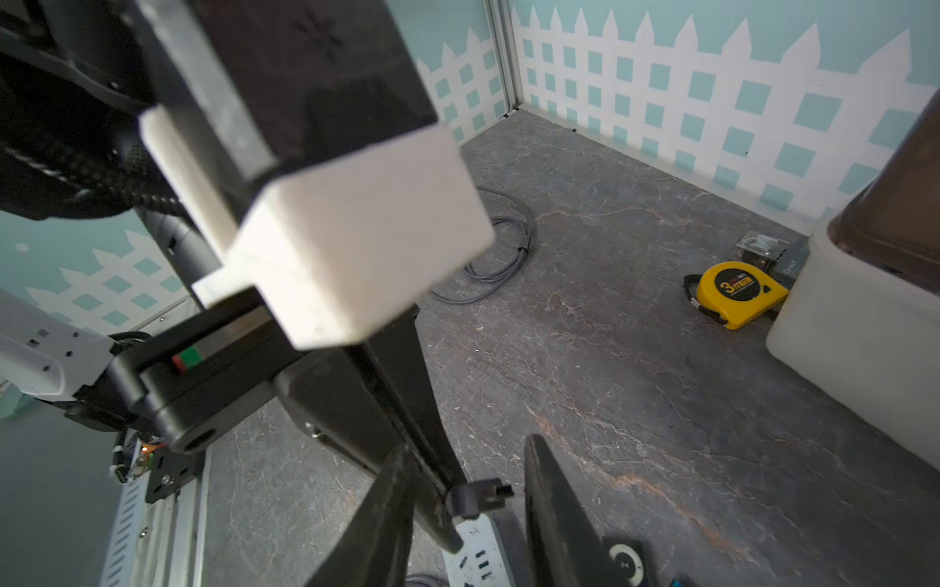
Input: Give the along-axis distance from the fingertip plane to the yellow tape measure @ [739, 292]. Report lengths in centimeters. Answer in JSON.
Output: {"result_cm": 21.1}
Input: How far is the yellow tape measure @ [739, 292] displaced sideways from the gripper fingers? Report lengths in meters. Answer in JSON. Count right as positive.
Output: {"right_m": 0.256}
